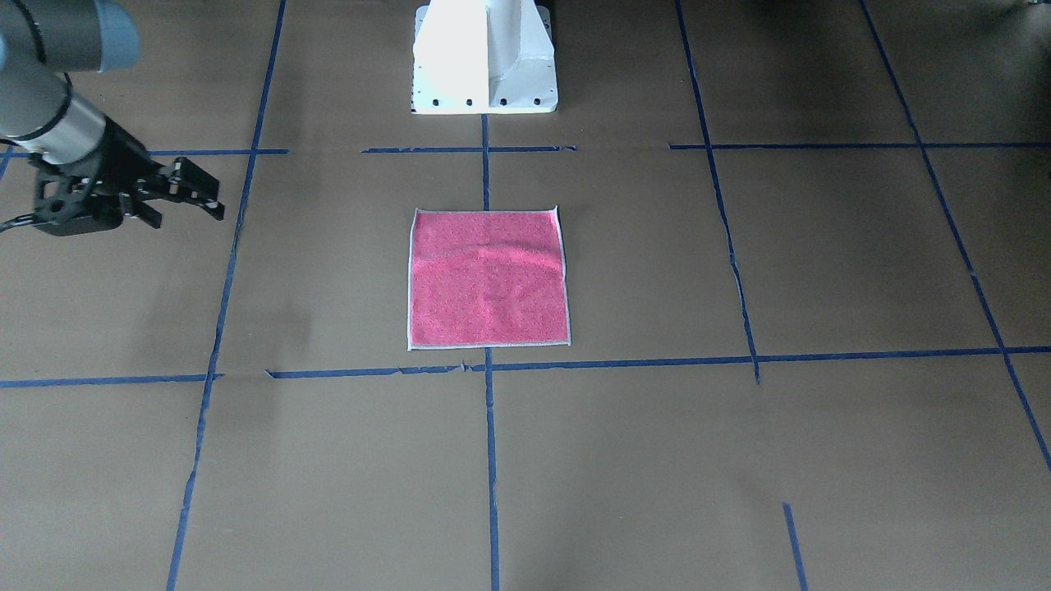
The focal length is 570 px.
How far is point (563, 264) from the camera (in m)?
0.903
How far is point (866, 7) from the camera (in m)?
1.192
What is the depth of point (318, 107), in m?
1.016
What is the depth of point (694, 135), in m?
1.028
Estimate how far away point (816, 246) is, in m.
0.942
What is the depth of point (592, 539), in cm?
74.7
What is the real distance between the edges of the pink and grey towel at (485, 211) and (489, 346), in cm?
23.1
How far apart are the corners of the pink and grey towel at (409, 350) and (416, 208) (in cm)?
24.3
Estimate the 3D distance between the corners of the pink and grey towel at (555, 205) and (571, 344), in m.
0.243
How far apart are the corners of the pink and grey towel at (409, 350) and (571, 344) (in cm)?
24.3
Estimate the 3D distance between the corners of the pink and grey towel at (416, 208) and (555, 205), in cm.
22.9
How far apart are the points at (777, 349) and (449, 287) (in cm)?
51.6
